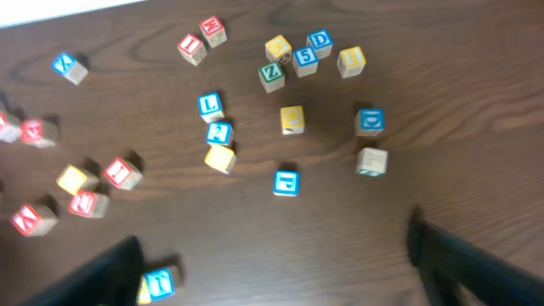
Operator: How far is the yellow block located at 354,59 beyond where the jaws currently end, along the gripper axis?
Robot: 35.3 centimeters.
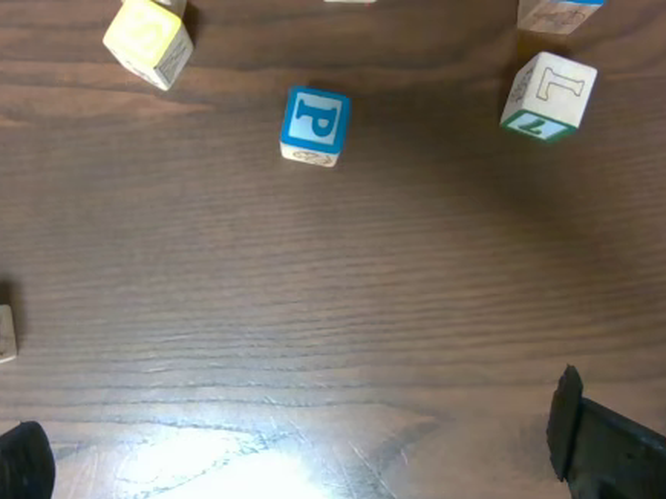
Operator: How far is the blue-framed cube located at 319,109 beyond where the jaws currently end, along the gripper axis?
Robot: 18.4 centimeters.
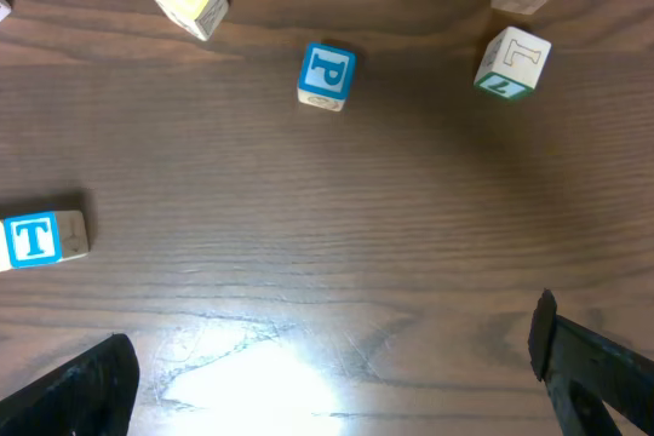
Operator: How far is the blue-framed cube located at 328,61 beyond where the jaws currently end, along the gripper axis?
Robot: 18.2 centimeters.
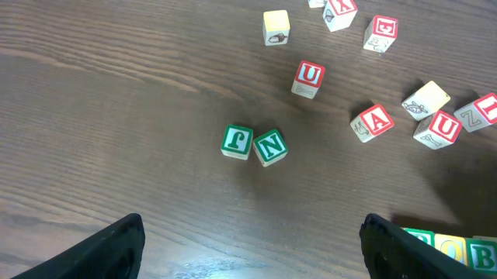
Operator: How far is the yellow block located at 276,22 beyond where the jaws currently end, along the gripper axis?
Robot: 27.8 centimeters.
